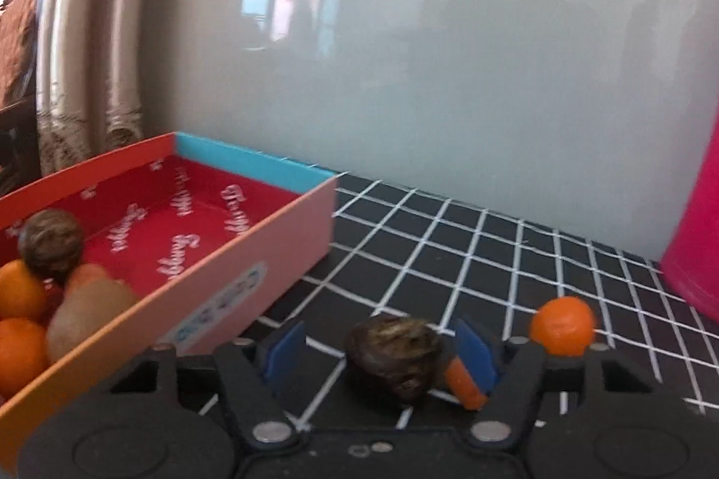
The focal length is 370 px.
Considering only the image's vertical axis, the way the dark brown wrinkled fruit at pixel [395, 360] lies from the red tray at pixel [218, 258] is down.
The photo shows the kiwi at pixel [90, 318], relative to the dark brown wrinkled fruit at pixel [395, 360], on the left.
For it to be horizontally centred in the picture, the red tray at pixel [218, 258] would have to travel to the right.
